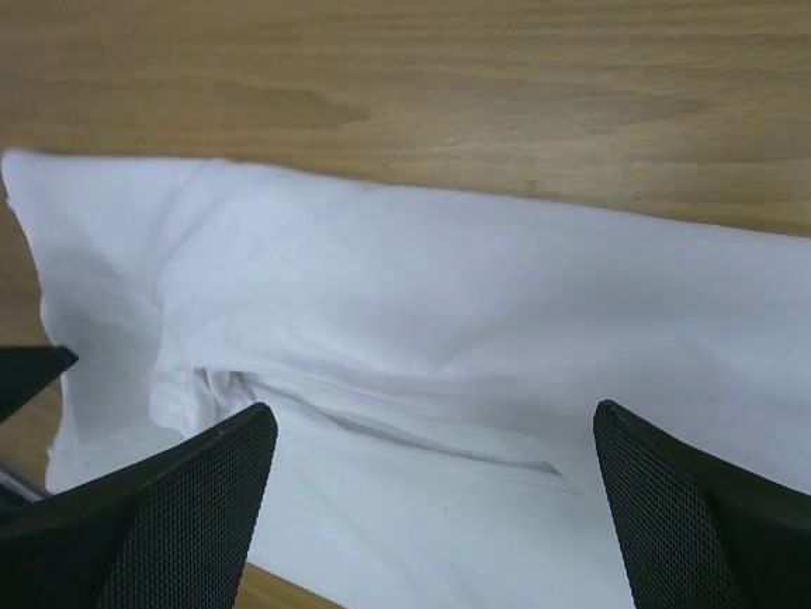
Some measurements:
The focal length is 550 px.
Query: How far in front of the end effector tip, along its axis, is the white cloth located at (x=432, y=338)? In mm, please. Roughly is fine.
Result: 76 millimeters.
